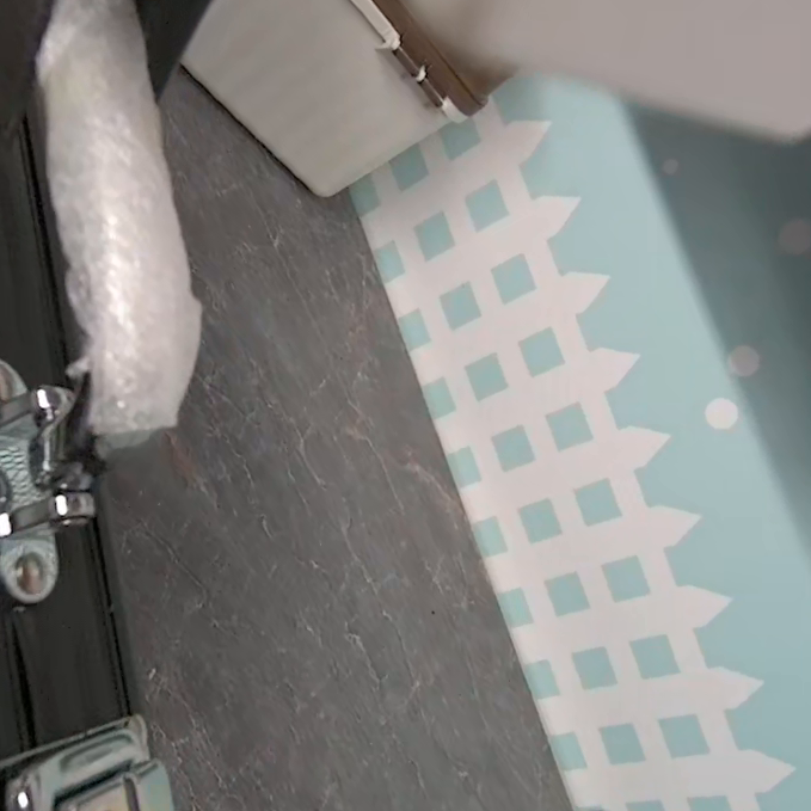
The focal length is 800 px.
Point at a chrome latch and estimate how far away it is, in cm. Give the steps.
Location: (26, 486)
Edge pixels: (13, 370), (41, 601)
Span in the image = √((41 - 13)² + (601 - 370)²) = 233 px
True span ≈ 3.4 cm
Distance from the camera = focal length · true span / span in the image = 800 · 3.4 / 233 = 11.7 cm
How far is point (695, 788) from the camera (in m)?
0.628
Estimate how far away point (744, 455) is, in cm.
57.4
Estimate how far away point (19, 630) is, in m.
0.119
